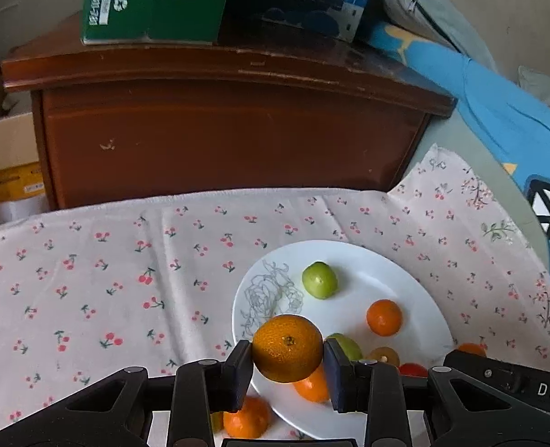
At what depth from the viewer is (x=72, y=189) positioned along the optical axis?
30.4 centimetres

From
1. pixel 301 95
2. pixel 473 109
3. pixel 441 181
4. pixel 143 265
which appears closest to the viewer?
pixel 143 265

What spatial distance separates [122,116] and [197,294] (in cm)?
17.5

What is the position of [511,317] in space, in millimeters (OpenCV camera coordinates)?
(274, 101, 313)

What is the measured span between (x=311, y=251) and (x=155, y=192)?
17.6 centimetres

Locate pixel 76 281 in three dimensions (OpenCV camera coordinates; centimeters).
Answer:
(-17.4, 4.5, 25.6)

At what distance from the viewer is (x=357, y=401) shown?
0.094 m

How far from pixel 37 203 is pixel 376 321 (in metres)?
0.479

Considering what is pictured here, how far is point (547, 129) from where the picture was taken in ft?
0.890

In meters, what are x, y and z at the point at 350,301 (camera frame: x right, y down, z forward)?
(0.070, 0.072, 0.305)

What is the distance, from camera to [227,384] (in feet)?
0.324

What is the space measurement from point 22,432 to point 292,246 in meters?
0.289

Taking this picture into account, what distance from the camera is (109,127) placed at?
27.9 cm

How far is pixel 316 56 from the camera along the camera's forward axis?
0.308 metres

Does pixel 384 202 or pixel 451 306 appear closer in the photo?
pixel 451 306

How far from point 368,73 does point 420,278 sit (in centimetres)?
23.2

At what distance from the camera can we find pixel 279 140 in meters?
0.363

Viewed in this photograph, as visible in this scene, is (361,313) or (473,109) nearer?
(361,313)

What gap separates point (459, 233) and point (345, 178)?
0.164 meters

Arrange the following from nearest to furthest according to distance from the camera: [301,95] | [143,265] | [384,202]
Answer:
[143,265]
[301,95]
[384,202]

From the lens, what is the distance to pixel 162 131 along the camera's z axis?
1.001 ft

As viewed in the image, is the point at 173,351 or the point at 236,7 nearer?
the point at 173,351

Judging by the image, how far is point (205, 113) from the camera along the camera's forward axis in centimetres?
30.8
